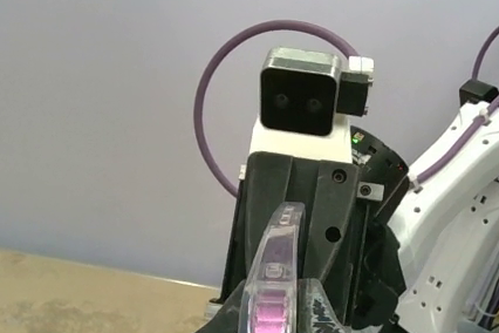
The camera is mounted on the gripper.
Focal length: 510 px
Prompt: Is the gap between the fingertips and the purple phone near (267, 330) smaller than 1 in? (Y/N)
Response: N

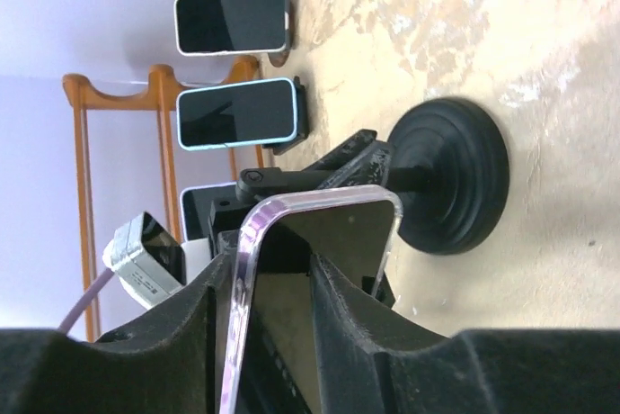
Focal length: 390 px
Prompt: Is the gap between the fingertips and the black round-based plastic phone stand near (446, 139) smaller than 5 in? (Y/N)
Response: N

